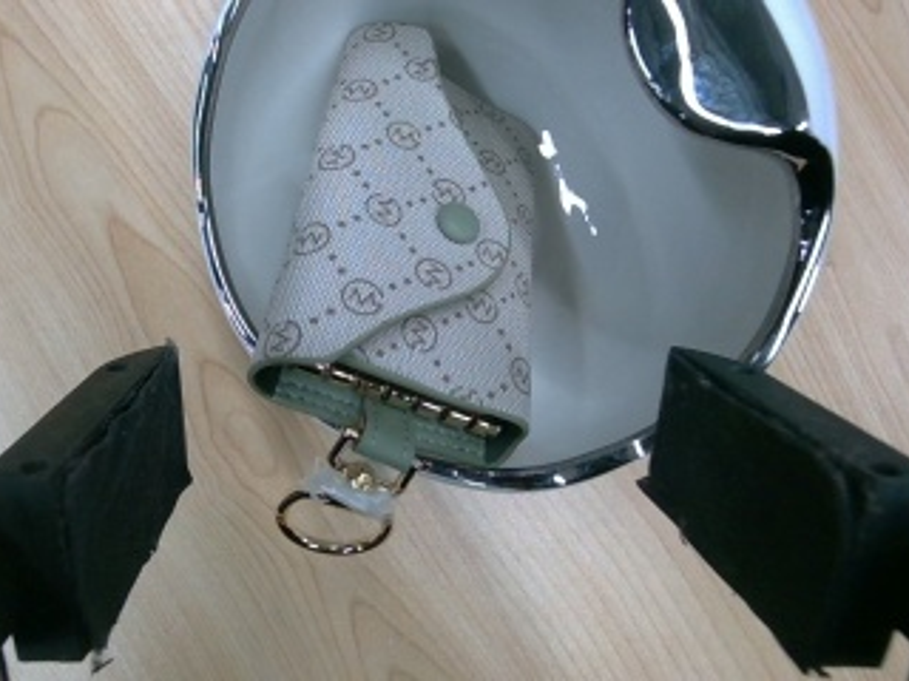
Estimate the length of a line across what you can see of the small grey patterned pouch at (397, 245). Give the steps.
True size ~ 5.8 cm
Opposite edges: (299, 215), (530, 286)
Apparent size = sqrt((530 - 299)**2 + (286 - 215)**2) = 242 px
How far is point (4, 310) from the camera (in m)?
0.20
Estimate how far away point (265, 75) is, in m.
0.15
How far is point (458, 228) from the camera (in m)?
0.14
